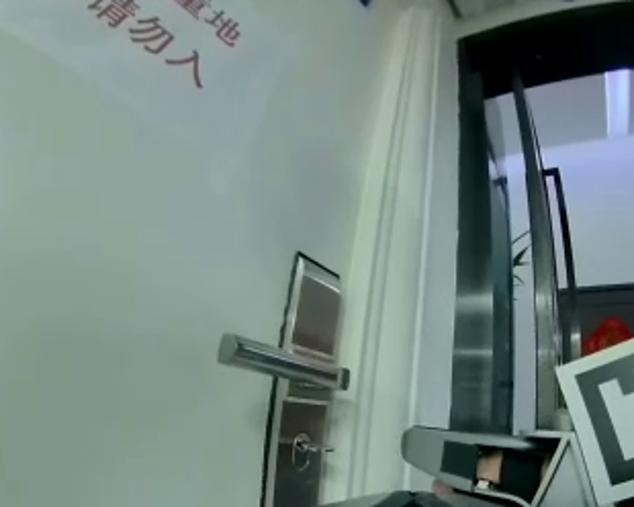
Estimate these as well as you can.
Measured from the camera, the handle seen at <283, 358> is 21.4 cm away.
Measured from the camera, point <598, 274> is 241.6 cm away.
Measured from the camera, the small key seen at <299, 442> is 26.6 cm away.
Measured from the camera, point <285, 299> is 31.3 cm away.
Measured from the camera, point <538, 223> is 58.7 cm away.
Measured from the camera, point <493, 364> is 47.4 cm away.
